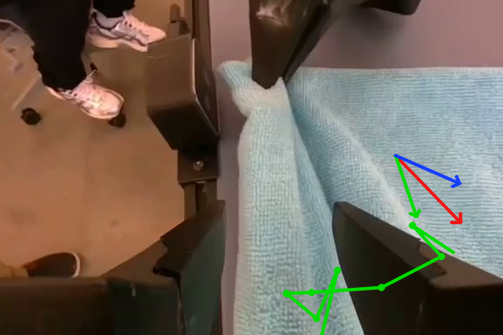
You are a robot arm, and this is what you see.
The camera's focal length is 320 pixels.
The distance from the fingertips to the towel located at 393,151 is 10.7 cm.
